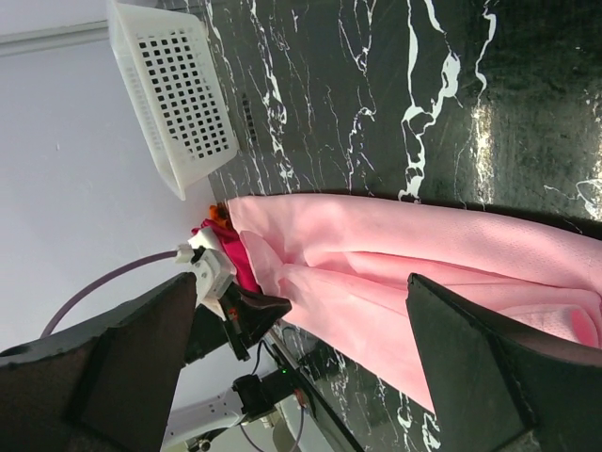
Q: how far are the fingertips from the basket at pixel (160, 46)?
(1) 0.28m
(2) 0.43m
2
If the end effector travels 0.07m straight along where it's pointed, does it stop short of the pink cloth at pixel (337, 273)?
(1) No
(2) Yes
2
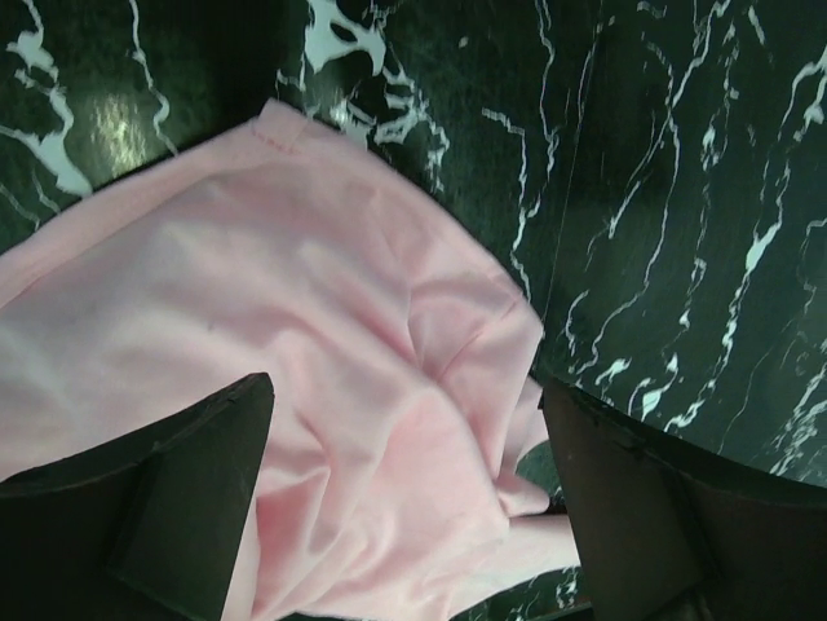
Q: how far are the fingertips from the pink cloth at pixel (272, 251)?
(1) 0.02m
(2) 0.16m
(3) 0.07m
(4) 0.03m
3
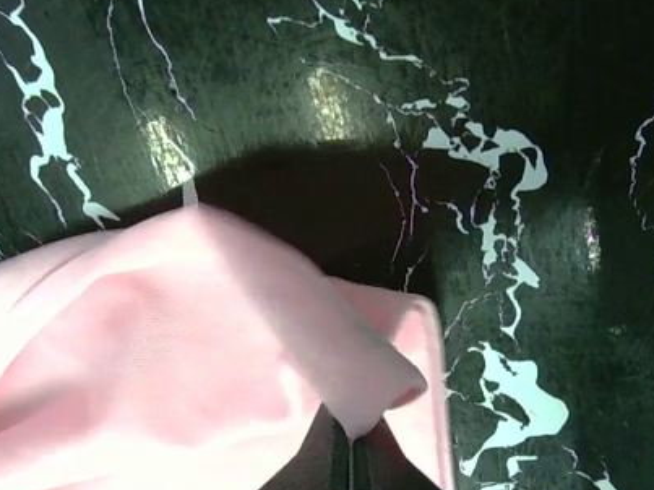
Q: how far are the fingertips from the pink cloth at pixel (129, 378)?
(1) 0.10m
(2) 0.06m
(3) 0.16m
1
